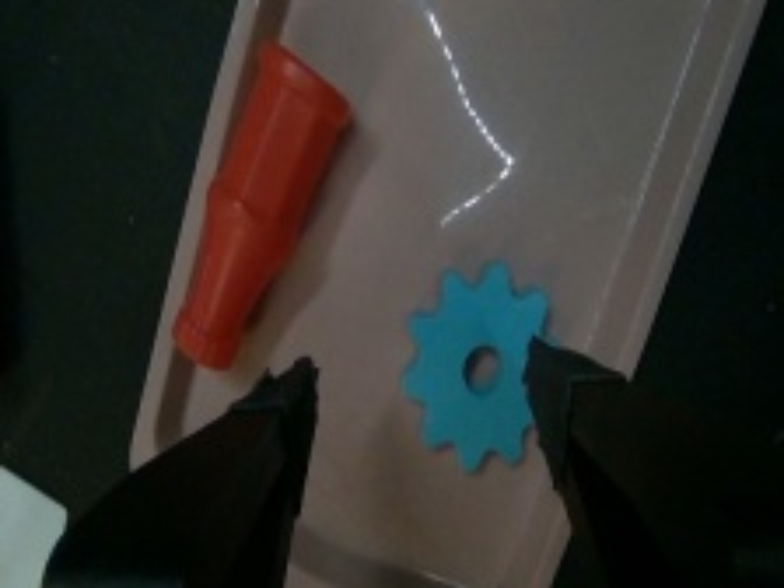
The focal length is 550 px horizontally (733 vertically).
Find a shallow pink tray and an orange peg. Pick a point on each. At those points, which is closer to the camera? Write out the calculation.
Shallow pink tray: pixel (642, 75), depth ≈ 18.0 cm
Orange peg: pixel (260, 197), depth ≈ 15.5 cm
Compare the depths: 15.5 < 18.0
Answer: orange peg
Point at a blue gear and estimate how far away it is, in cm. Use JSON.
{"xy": [474, 365], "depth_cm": 19.1}
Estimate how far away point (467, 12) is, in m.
0.18
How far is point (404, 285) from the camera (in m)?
0.19
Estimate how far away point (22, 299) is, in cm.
18.7
